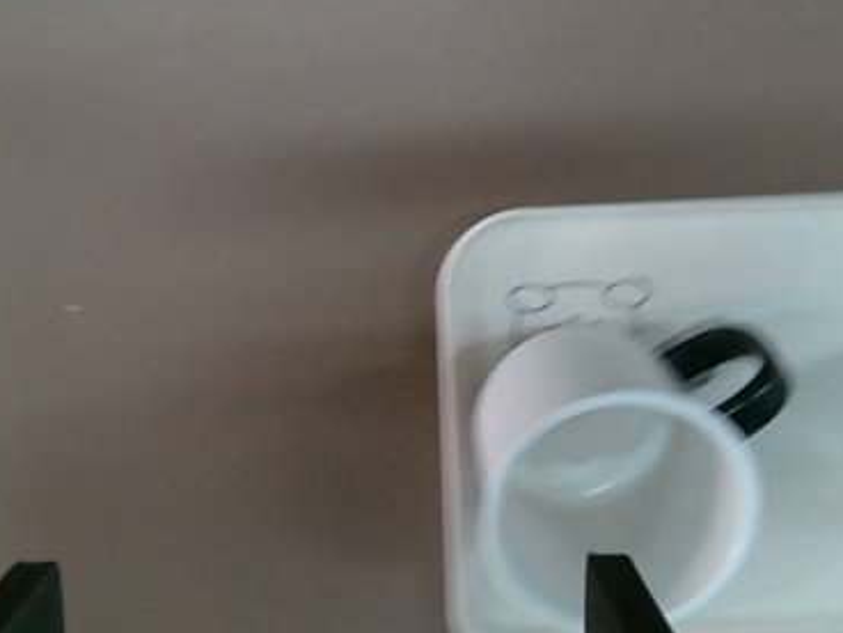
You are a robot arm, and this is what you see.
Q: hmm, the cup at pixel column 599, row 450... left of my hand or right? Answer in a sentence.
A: The lateral correction needed for the cup at pixel column 599, row 450 is to the right.
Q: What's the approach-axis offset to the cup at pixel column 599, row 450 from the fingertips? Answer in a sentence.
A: Along the tool axis, the cup at pixel column 599, row 450 sits beyond the tool tip by 0.225 meters.
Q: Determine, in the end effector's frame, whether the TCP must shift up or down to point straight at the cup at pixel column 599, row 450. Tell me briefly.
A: It's down in the gripper's frame.
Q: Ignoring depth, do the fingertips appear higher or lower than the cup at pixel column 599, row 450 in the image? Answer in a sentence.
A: In the image, the fingertips appear lower than the cup at pixel column 599, row 450.
